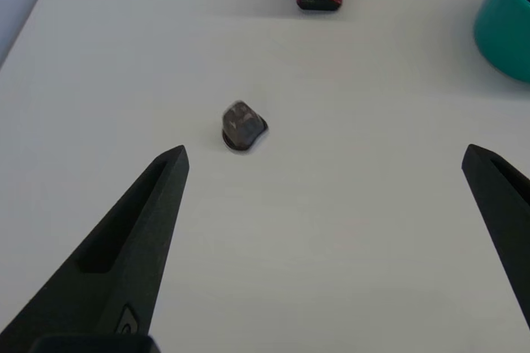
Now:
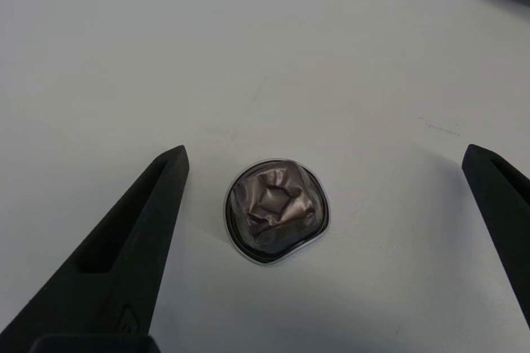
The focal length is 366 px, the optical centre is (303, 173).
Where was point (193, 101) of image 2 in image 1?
[193, 106]
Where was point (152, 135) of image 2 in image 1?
[181, 125]
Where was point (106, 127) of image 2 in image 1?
[160, 130]
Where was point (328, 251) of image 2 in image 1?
[272, 139]
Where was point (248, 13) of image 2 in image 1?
[202, 64]
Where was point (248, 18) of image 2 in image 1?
[203, 66]
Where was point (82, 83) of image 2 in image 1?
[142, 118]
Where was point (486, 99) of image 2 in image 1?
[319, 58]
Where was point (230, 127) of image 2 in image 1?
[213, 110]
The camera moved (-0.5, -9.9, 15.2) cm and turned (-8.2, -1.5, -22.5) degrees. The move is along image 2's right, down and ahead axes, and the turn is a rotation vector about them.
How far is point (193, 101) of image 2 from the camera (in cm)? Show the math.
Same point in image 1: (193, 106)
Lens distortion: small
With the camera's turn undone = (193, 106) rotated by (8.2, 1.5, 22.5) degrees = (244, 15)
Parallax in y = 15 - 101 = -86 px
Pixels from centre = 15 - 173 = -158 px
Depth = (focal length * move down - pixels from centre * move ahead) / parallax = (366 * (-9.9) - (-158) * 15.2) / (-86) = (-3623.4 - (-2401.6)) / (-86) = -1221.8 / (-86) = 14.2 cm
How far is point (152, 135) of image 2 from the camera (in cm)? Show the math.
Same point in image 1: (181, 125)
Lens distortion: small
With the camera's turn undone = (181, 125) rotated by (8.2, 1.5, 22.5) degrees = (226, 29)
Parallax in y = 29 - 135 = -106 px
Pixels from centre = 29 - 173 = -144 px
Depth = (focal length * move down - pixels from centre * move ahead) / parallax = (366 * (-9.9) - (-144) * 15.2) / (-106) = (-3623.4 - (-2188.8)) / (-106) = -1434.6 / (-106) = 13.5 cm
